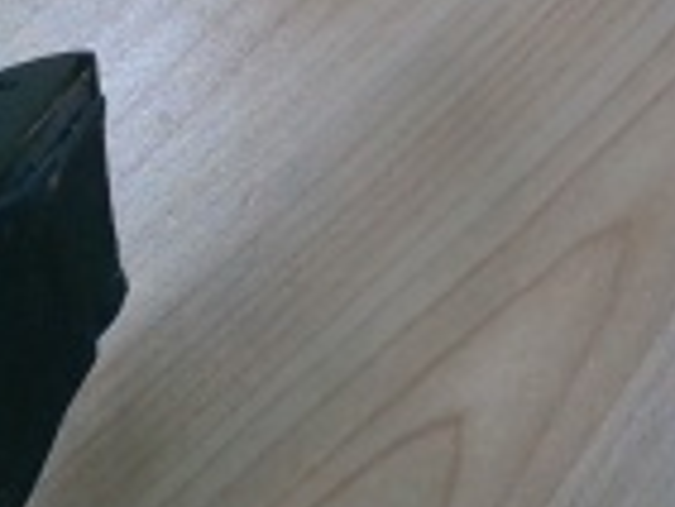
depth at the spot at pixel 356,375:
144 millimeters
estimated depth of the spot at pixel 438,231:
151 millimeters
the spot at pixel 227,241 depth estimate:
145 millimeters
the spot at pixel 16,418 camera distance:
84 millimeters
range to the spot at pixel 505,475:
144 millimeters
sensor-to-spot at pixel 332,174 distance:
150 millimeters
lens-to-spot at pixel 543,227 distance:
154 millimeters
